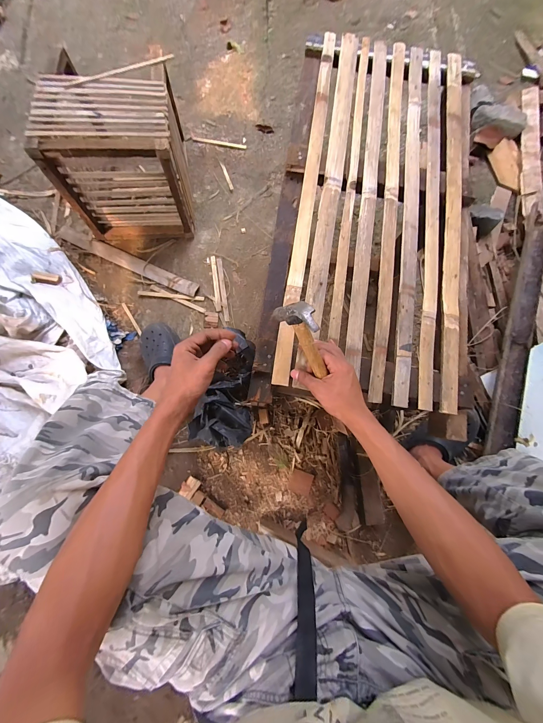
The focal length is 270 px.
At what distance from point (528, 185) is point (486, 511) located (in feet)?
3.661

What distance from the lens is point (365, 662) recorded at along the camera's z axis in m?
0.329

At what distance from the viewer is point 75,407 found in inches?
17.42

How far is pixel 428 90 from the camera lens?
1.962ft

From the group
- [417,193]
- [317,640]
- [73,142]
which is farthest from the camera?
[73,142]

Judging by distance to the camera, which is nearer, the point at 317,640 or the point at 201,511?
the point at 317,640

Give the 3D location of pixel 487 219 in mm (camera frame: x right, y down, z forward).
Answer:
(697, -458, 877)

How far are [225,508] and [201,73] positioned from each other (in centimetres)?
155.3

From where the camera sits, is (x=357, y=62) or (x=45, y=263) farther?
(x=45, y=263)

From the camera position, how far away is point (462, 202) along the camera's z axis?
55.3 centimetres

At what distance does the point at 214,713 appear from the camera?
1.098ft

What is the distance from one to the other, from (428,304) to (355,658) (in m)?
0.537

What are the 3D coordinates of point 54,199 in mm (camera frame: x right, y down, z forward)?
(-707, -528, 882)

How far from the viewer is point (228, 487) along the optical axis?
2.588 ft

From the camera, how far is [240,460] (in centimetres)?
79.3

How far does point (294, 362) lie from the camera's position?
481mm

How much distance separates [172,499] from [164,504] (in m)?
0.014

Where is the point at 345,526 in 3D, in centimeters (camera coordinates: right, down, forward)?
(20.5, 45.7, 75.2)

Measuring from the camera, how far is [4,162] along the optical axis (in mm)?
908

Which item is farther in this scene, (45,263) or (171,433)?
(45,263)

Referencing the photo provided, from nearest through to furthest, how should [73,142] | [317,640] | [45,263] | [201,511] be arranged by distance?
[317,640] < [201,511] < [73,142] < [45,263]

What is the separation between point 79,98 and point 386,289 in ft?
2.772

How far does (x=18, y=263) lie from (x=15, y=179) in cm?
36.6
